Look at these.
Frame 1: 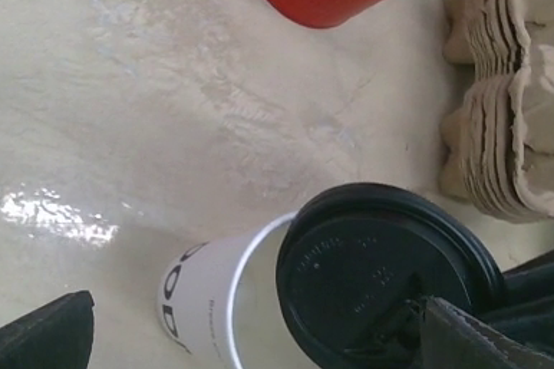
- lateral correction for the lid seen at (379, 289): Right
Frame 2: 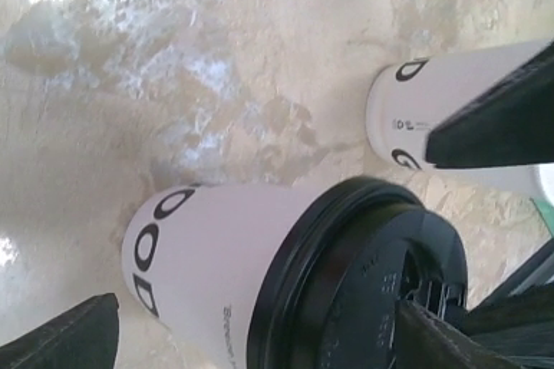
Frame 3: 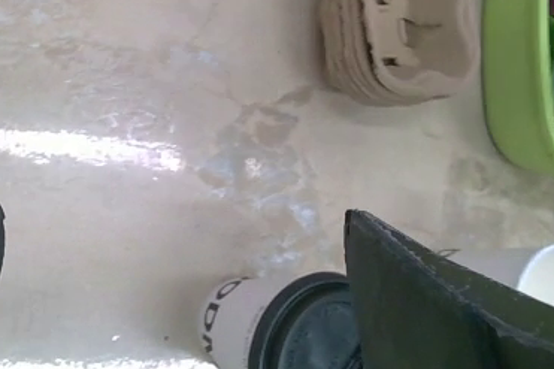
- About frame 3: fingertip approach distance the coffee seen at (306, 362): 2.4 centimetres
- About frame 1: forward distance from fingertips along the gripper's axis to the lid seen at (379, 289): 4.2 centimetres
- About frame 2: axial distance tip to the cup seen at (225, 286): 1.8 centimetres
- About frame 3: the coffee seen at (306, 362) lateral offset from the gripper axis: Right: 6.0 centimetres
